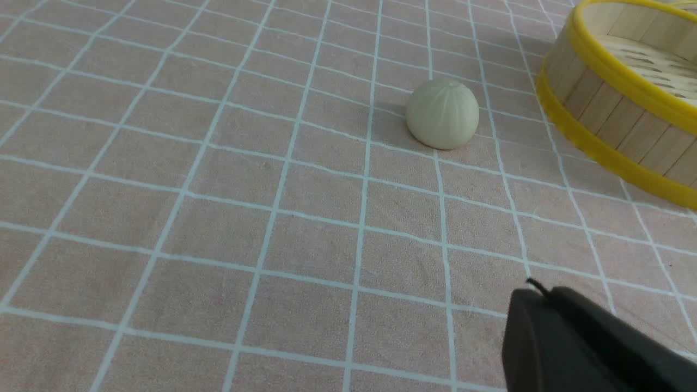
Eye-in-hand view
Prompt: Pick the nearer of the spot at x=540, y=20 and the spot at x=594, y=297.
Response: the spot at x=594, y=297

Prompt: So how far away from us is the spot at x=682, y=67 in this picture? Round it. Write numbers in words.
Response: forty-seven centimetres

Prompt: How far away does the spot at x=387, y=44 sit from the point where this was shot? Round it. Write numbers in words.
Response: forty-three centimetres

